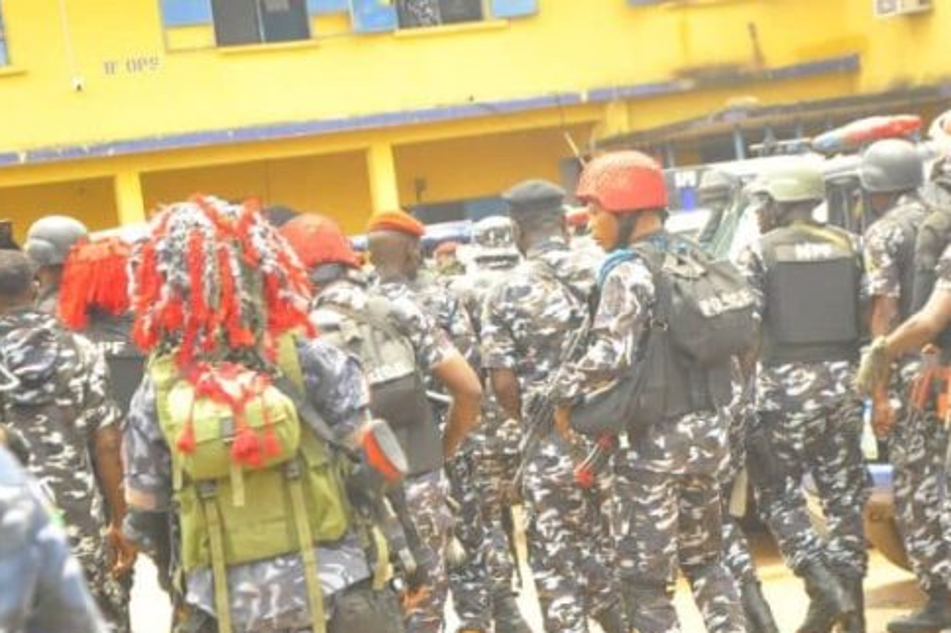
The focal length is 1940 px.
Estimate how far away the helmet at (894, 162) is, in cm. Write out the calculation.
Endpoints: (857, 166), (924, 166)
Actual size: about 28.4 cm
Size in pixels = 924 - 857 = 67 px
Depth = focal length * actual size / size in pixels = 1940 * 28.4 / 67 = 822.3 cm
